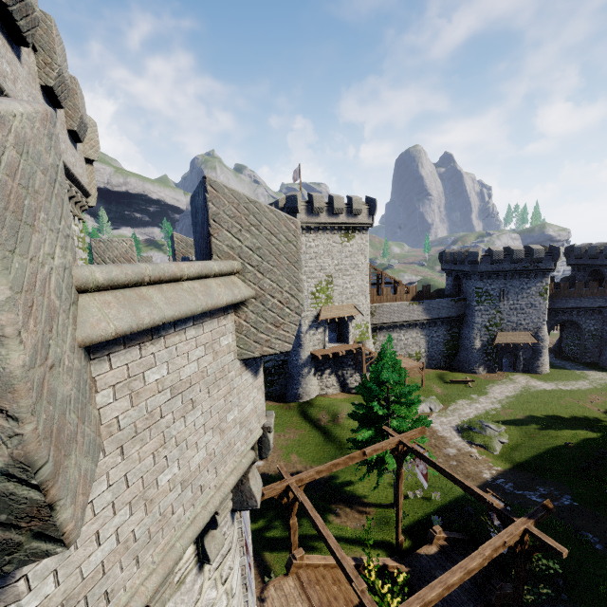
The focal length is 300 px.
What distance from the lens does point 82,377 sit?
1.84m

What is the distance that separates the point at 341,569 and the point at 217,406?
30.2ft

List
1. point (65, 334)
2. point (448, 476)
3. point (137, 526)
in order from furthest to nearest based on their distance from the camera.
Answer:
point (448, 476) → point (137, 526) → point (65, 334)

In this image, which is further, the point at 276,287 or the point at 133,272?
the point at 276,287

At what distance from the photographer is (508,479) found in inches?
852

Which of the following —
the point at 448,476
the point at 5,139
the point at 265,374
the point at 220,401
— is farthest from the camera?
the point at 265,374

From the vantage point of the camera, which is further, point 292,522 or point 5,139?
point 292,522

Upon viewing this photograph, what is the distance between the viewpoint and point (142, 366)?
250 cm

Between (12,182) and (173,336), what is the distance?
6.04 ft

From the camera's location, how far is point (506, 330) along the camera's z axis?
1650 inches

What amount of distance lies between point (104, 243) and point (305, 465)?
72.0 ft

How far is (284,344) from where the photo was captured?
418 cm

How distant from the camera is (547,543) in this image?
959 centimetres

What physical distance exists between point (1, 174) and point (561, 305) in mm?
57192

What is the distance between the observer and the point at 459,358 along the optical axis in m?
43.7

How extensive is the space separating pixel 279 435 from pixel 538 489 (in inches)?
792

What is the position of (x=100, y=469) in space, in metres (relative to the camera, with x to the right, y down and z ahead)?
(-1.44, 1.17, 2.15)

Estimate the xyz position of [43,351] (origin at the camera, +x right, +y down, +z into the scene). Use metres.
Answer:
(-1.07, 0.20, 1.25)

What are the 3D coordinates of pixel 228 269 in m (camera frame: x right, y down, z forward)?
(-0.87, -0.39, 3.51)

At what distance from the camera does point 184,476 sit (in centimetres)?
298

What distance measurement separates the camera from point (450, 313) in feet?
142

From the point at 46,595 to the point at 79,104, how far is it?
1420 centimetres

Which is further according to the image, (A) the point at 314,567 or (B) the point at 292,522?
(B) the point at 292,522
